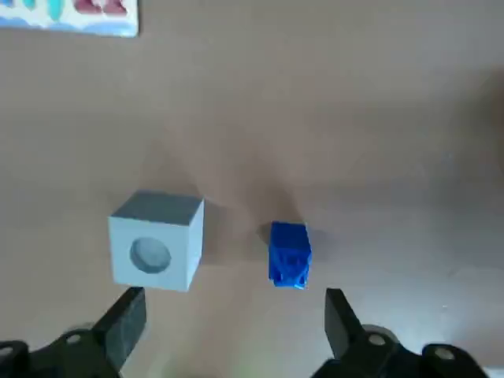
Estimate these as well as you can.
Relative to my gripper, is the block at (156, 228) on the left or the right?

left

What is the forward (approach-axis) distance from the jaw tips to the block at (156, 228)? Answer in inches.

7.2 in

